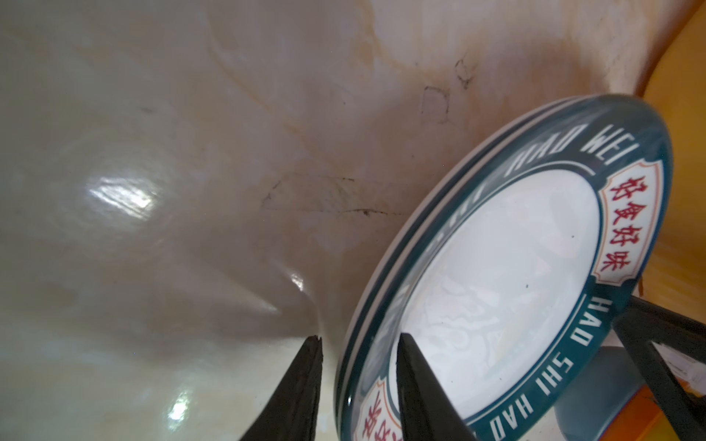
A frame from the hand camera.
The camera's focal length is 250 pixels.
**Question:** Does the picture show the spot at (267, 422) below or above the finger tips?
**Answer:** below

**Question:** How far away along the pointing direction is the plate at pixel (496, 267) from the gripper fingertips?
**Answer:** roughly 1.4 in

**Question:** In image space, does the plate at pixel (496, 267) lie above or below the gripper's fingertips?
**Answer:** above

